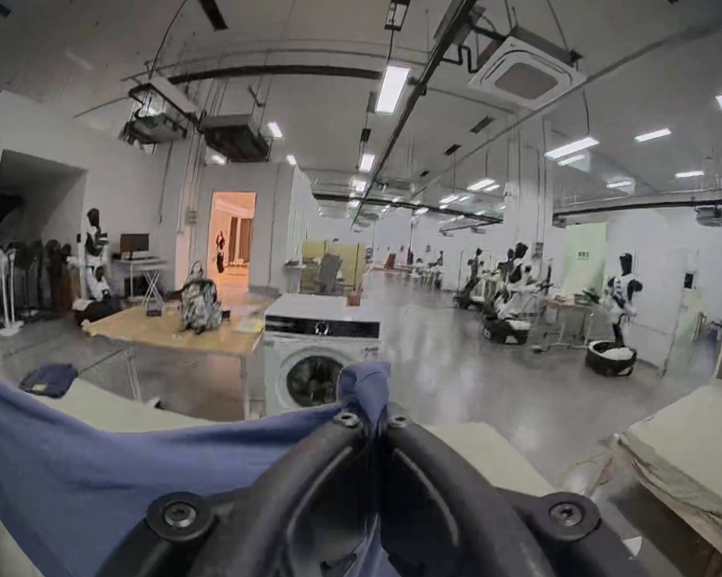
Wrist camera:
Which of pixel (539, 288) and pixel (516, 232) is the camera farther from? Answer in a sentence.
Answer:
I'd go with pixel (516, 232).
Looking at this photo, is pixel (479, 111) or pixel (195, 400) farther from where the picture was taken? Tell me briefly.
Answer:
Pixel (479, 111), I'd say.
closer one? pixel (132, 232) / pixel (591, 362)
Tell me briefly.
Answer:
Going with pixel (591, 362).
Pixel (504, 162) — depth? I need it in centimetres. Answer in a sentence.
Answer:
It's roughly 621 centimetres from the lens.
